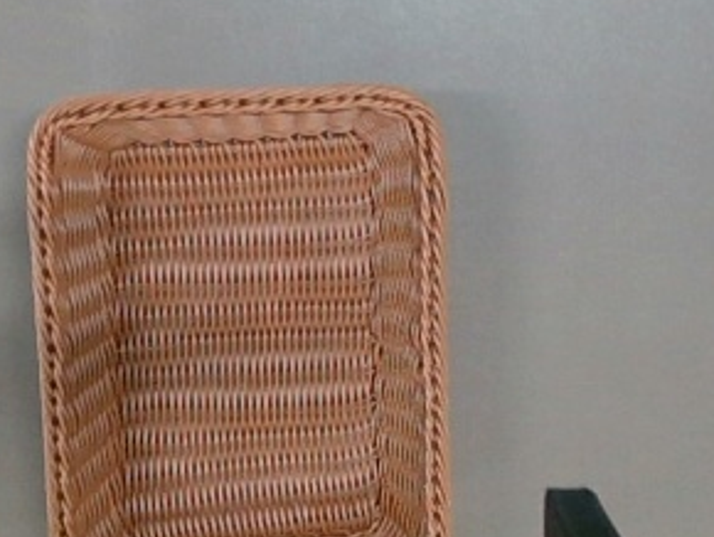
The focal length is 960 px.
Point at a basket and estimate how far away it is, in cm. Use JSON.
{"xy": [237, 245], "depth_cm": 61.8}
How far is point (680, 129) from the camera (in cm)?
62.2
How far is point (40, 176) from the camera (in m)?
0.56
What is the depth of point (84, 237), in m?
0.59
